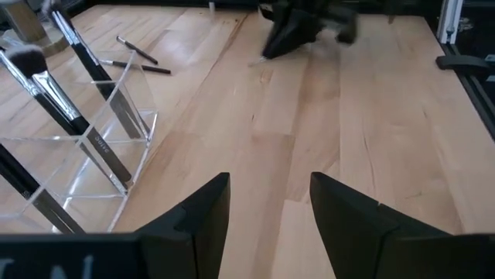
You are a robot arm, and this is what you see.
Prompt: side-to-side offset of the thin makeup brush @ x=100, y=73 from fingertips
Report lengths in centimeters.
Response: left: 15.1 cm

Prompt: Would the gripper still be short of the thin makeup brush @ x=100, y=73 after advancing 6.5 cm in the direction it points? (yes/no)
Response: yes

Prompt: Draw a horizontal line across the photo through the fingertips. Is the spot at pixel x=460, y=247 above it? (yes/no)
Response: no

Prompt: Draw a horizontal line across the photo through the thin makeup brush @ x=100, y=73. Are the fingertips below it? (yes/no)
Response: yes

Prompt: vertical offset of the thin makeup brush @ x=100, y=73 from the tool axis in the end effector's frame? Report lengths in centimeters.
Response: up: 3.6 cm

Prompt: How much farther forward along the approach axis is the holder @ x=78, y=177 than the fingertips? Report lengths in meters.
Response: 0.122 m

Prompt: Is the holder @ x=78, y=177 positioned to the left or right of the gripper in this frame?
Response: left

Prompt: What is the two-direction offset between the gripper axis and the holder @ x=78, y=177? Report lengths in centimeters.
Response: left: 18.0 cm / down: 6.1 cm

